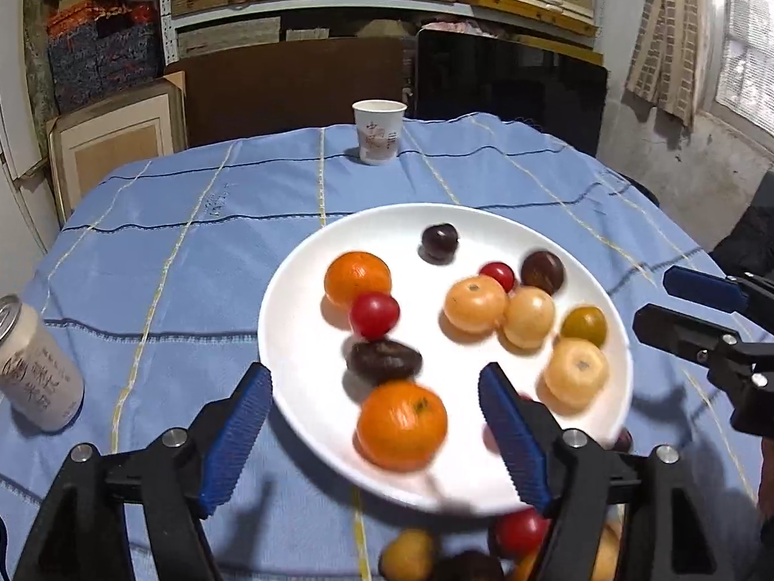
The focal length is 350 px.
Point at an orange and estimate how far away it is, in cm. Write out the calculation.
Pixel: (358, 278)
Edge pixels: (324, 290), (386, 265)
Size in pixels = √((386 − 324)² + (290 − 265)²) = 67 px
True size ≈ 4.4 cm
Depth = focal length × true size ÷ size in pixels = 350 × 4.4 ÷ 67 = 23.0 cm
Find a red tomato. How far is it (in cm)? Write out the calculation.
Pixel: (375, 313)
Edge pixels: (355, 334), (390, 296)
Size in pixels = √((390 − 355)² + (334 − 296)²) = 52 px
True size ≈ 3.1 cm
Depth = focal length × true size ÷ size in pixels = 350 × 3.1 ÷ 52 = 20.9 cm
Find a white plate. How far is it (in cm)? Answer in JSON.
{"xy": [294, 354], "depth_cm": 20.8}
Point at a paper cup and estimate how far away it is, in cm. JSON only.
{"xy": [378, 131], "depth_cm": 43.6}
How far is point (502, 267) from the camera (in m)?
0.25
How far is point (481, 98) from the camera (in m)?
1.19
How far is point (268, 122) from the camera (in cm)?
115.1
